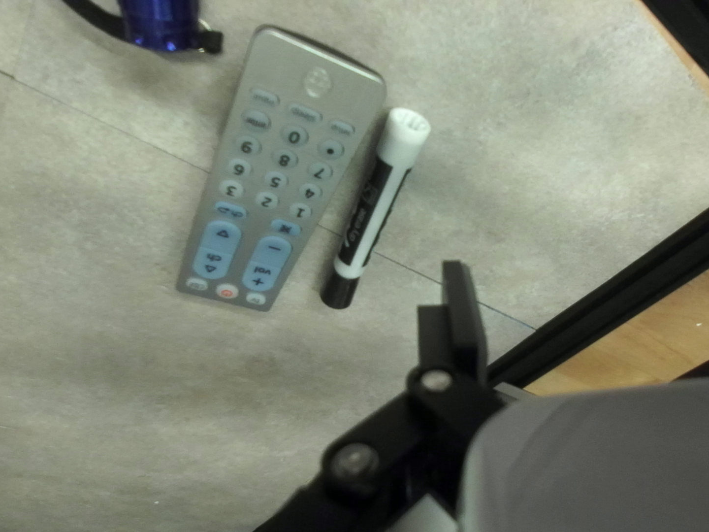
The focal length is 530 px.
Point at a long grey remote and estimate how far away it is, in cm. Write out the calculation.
Location: (308, 95)
Endpoints: (216, 155), (332, 192)
Size in pixels = √((332 - 216)² + (192 - 155)²) = 122 px
Actual size ≈ 4.7 cm
Depth = focal length × actual size / size in pixels = 530 × 4.7 / 122 = 20.4 cm
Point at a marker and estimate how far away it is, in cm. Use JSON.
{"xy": [407, 128], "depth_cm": 21.6}
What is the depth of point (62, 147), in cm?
22.6
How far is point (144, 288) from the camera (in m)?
0.29
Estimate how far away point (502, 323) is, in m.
0.34
